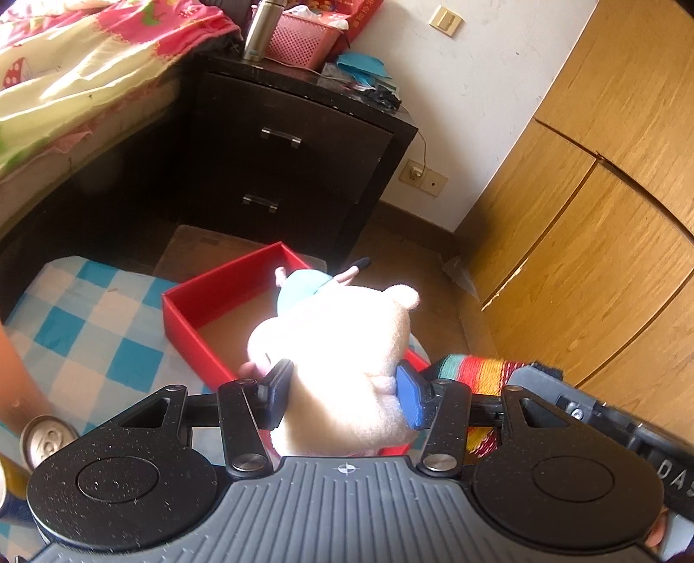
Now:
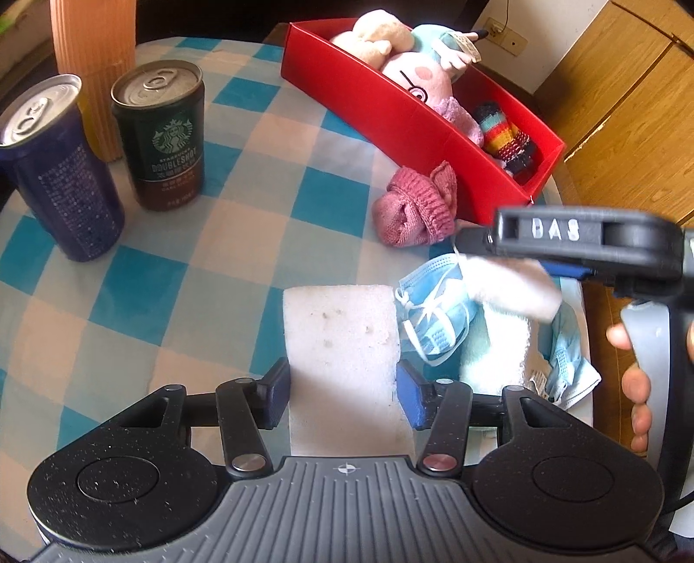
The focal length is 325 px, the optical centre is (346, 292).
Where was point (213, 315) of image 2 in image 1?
out of view
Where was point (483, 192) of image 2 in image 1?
hidden
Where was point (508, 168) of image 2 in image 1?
hidden
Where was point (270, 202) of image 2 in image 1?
hidden
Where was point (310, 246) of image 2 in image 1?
hidden
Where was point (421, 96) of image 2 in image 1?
hidden
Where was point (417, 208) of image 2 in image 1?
hidden
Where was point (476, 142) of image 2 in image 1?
hidden
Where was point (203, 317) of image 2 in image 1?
out of view
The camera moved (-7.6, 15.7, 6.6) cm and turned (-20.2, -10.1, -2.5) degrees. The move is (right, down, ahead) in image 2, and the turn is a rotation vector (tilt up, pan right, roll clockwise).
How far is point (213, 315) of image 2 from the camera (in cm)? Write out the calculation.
Same point in image 1: out of view, so can't triangulate
Estimated depth ≈ 18.2 cm
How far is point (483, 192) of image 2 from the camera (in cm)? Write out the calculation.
Same point in image 1: hidden, so can't triangulate
Estimated depth ≈ 22.8 cm
